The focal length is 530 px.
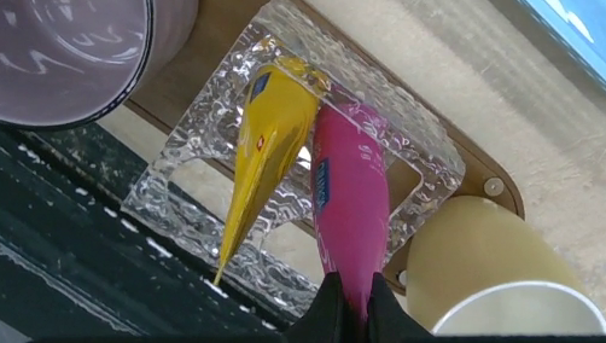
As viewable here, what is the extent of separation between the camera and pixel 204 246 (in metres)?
0.23

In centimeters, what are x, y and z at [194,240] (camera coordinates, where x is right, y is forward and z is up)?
(-4.4, 22.5, -2.8)

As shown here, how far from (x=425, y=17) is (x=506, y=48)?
0.05 m

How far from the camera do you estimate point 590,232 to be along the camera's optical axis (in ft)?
1.08

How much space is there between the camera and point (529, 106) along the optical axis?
297 mm

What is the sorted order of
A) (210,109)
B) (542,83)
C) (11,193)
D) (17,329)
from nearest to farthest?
(210,109) < (542,83) < (11,193) < (17,329)

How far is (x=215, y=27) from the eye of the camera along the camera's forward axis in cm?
26.6

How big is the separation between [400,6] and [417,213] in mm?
129

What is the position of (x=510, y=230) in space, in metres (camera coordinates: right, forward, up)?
(0.096, 0.233, -0.027)

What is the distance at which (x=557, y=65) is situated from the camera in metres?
0.29

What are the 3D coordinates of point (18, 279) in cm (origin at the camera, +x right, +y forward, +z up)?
(-17.7, 35.4, -6.8)

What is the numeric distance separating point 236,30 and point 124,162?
116mm

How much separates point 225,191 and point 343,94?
63 millimetres

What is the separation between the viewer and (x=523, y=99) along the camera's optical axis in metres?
0.30

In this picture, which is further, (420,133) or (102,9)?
(102,9)

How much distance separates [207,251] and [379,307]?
0.13 meters

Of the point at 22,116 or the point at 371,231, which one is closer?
the point at 371,231

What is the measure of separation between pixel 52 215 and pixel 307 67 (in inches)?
8.95

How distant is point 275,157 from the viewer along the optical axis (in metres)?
0.14

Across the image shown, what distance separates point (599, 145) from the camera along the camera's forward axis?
304mm

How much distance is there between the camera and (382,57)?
292 millimetres

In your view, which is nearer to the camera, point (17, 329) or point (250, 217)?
point (250, 217)

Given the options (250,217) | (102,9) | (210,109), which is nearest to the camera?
(250,217)
